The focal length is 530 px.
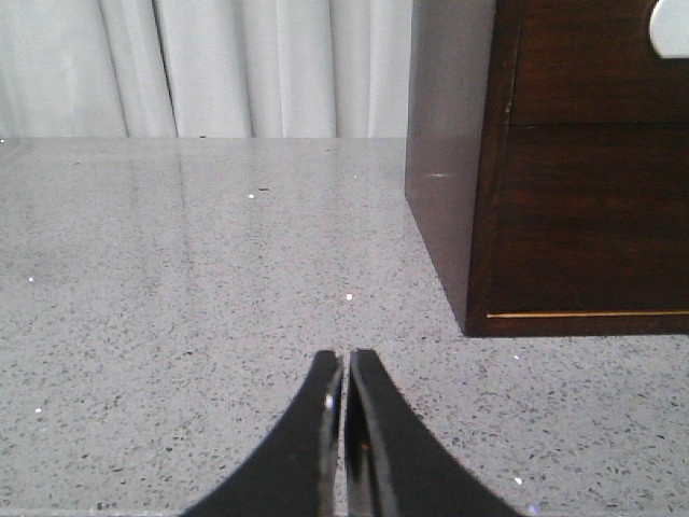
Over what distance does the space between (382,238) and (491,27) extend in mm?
214

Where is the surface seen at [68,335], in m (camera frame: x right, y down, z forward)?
(-0.158, 0.056, 0.306)

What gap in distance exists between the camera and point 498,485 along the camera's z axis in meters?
0.20

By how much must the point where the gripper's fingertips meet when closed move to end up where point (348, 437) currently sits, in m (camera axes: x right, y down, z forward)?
(0.001, 0.004, -0.017)

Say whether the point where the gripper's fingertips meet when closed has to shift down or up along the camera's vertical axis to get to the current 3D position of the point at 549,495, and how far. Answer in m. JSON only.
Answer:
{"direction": "down", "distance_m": 0.062}

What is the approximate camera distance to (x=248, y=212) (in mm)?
488

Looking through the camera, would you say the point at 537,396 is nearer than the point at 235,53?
Yes

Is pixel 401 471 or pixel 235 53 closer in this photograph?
pixel 401 471

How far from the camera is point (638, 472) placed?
0.21 m

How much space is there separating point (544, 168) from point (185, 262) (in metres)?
0.26

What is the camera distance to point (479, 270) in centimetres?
27.7

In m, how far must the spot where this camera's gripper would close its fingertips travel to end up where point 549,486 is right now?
0.13

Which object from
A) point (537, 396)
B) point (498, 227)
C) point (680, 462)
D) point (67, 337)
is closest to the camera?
point (680, 462)

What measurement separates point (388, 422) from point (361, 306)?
0.24m

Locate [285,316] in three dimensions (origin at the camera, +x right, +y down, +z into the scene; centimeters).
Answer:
(-3.6, 4.8, 31.8)

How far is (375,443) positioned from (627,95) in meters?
0.23

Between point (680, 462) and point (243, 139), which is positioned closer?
point (680, 462)

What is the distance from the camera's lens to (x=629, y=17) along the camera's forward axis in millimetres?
232

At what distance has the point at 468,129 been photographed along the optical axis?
0.903ft

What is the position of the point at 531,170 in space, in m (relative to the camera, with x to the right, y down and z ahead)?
(0.090, -0.032, 0.257)

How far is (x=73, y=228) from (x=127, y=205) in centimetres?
6.4

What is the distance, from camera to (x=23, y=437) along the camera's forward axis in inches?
9.17

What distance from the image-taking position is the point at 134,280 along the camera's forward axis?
14.48 inches

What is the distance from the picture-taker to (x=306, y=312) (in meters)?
0.32

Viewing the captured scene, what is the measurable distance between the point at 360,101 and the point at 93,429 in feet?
1.99

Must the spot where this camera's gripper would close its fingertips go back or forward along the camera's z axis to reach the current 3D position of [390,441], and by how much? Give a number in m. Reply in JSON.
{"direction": "back", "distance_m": 0.039}

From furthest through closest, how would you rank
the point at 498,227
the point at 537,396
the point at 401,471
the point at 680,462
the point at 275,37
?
the point at 275,37
the point at 498,227
the point at 537,396
the point at 680,462
the point at 401,471
